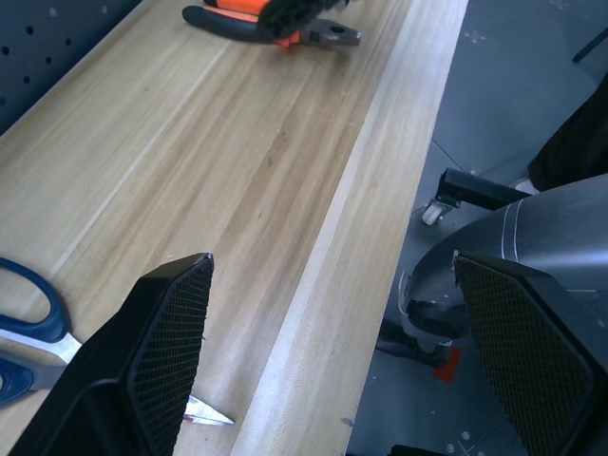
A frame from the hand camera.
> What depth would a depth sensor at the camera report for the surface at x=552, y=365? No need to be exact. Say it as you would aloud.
Six centimetres
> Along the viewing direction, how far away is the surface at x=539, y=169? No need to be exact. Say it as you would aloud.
One hundred two centimetres
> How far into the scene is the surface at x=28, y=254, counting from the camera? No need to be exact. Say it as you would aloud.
Twenty-three centimetres
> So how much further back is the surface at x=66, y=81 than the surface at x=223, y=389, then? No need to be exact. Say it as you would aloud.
Nine centimetres
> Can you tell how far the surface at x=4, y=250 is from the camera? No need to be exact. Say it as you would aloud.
Twenty-three centimetres
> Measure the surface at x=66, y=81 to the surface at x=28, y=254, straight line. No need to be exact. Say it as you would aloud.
Fifteen centimetres
